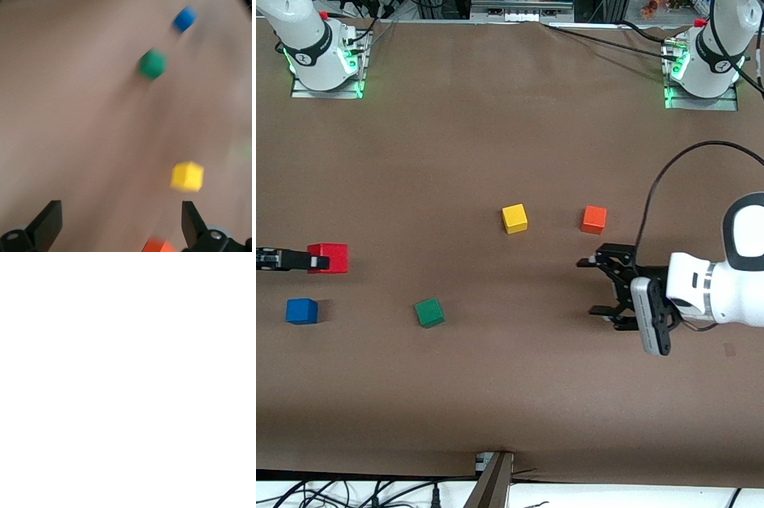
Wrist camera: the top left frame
open gripper how much for the blue block located at (x=183, y=18), in centimeters? Number only. 5.3
Depth estimate for the blue block located at (x=183, y=18), please. In centimeters, please. Number only. 66.8
